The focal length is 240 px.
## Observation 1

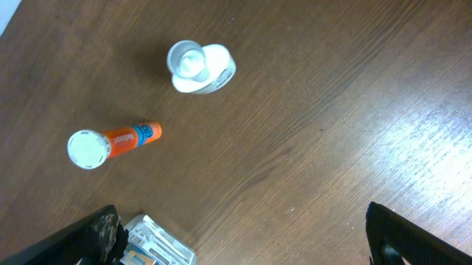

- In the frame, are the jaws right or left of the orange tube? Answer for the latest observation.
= right
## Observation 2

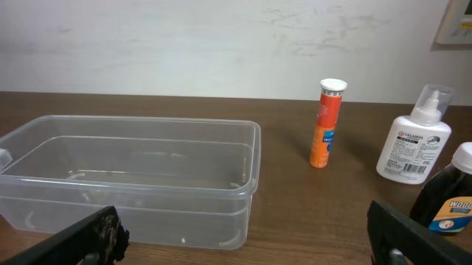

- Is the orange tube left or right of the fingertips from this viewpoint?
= right
